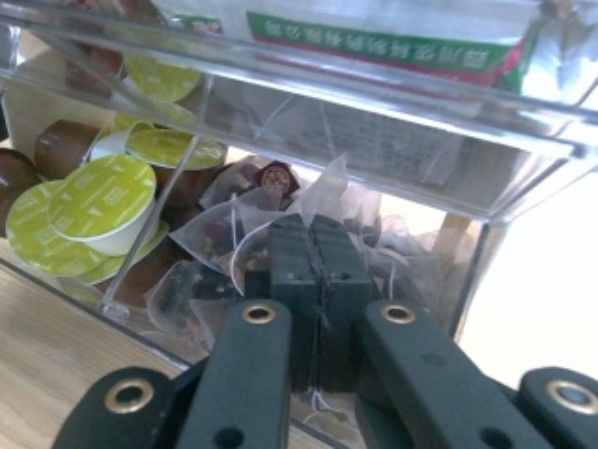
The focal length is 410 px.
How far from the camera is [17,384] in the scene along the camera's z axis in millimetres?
211

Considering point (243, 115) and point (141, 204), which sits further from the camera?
point (141, 204)

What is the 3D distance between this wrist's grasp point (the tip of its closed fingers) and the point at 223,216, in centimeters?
9.1

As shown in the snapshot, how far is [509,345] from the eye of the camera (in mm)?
251

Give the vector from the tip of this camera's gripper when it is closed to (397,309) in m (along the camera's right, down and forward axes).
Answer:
(0.017, 0.009, -0.038)

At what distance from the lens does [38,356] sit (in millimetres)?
224

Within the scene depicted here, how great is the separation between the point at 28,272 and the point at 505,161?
0.626 feet

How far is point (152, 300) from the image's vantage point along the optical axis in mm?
192

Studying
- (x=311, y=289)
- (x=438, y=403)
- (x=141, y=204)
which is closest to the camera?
(x=438, y=403)

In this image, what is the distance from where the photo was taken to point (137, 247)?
17.0 centimetres

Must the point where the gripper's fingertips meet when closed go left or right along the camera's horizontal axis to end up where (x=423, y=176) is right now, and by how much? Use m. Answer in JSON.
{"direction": "right", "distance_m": 0.039}

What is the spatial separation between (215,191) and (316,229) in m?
0.107

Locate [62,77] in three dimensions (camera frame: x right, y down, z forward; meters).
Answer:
(-0.118, -0.073, 0.192)

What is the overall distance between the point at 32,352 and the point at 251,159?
170 millimetres

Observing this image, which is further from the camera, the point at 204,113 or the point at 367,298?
the point at 204,113

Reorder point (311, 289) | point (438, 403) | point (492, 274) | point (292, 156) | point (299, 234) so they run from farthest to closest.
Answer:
point (492, 274), point (292, 156), point (299, 234), point (311, 289), point (438, 403)

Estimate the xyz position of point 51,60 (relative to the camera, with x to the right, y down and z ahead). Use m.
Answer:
(-0.124, -0.082, 0.194)

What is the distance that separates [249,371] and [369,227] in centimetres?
15.3

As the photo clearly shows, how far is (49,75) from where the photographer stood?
0.194m

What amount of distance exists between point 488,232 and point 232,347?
0.114m

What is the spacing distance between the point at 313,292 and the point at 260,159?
0.477ft

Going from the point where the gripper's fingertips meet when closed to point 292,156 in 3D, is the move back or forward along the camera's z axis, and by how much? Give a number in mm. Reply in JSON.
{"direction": "forward", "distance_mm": 41}

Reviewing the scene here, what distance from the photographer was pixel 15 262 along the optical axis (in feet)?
0.580

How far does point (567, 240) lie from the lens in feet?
1.050

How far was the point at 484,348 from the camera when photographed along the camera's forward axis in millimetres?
248

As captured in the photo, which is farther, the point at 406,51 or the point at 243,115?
the point at 243,115

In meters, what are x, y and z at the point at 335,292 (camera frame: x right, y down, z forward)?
(0.007, 0.013, 0.081)
